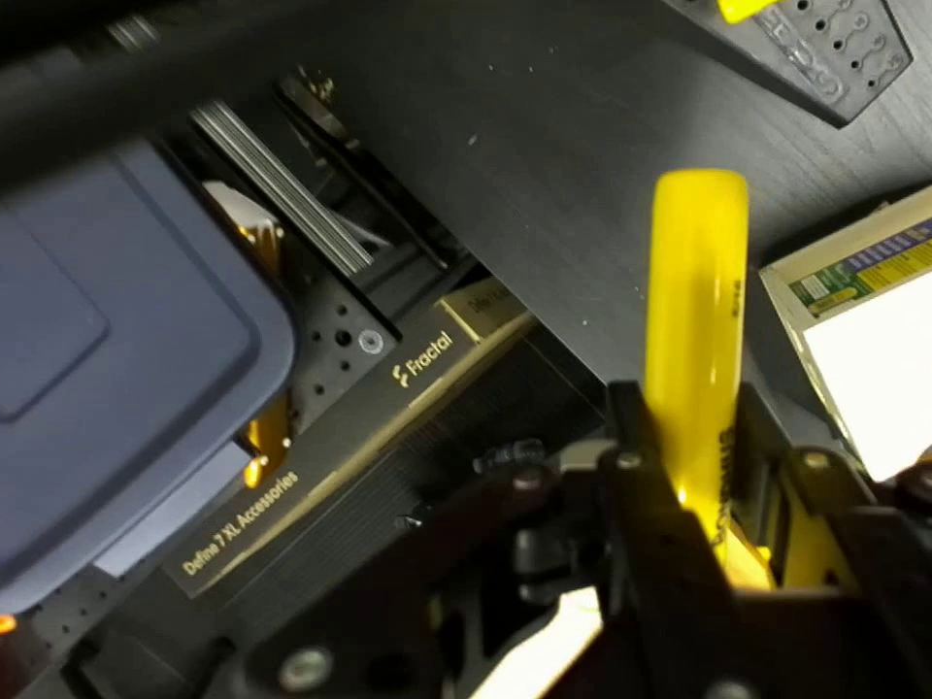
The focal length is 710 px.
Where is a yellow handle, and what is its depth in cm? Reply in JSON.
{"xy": [701, 212], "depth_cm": 14.4}
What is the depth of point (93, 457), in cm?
40.4
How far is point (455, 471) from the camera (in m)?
1.34
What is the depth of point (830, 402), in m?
0.38
